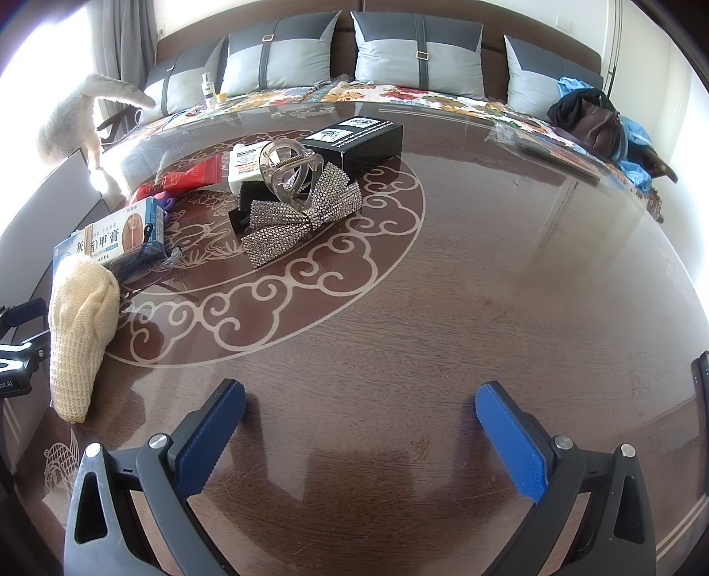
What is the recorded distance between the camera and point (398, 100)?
2.186 feet

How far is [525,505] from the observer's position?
0.079m

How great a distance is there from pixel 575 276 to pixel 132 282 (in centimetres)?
33.3

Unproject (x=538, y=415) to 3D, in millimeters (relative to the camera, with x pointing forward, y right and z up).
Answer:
(103, 87, -54)

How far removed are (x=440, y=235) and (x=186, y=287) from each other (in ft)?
0.559

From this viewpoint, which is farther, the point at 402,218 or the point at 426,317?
the point at 402,218

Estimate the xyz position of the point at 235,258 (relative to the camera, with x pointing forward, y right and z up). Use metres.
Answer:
(0.163, -0.080, 0.029)

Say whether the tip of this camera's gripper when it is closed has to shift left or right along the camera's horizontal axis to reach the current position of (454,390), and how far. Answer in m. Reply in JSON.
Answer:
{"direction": "right", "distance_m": 0.042}

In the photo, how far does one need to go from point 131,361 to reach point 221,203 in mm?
149

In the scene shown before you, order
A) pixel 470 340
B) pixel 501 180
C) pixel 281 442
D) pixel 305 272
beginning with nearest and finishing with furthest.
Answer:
1. pixel 281 442
2. pixel 470 340
3. pixel 305 272
4. pixel 501 180

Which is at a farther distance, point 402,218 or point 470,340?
point 402,218

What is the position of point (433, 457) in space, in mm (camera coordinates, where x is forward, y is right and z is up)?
(97, 31, -63)

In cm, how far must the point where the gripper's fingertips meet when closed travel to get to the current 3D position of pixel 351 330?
2.4

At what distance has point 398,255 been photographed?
163 millimetres

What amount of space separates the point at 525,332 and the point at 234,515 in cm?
16.9

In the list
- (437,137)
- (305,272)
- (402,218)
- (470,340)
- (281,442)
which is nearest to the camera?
(281,442)

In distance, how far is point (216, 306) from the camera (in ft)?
0.461

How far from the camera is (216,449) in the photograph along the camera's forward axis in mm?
78

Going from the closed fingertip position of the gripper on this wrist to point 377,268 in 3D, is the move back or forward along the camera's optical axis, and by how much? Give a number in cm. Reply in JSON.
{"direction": "forward", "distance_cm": 2.7}

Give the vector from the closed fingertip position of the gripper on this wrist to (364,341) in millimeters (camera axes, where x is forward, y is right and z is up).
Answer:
(0, 2, 19)

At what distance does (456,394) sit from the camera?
0.113 meters

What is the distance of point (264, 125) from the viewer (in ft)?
1.108

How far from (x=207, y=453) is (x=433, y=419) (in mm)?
90

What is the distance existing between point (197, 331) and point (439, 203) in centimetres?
19.1

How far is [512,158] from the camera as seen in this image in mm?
274

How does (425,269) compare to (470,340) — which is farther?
(425,269)

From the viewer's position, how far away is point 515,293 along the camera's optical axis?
14.7 centimetres
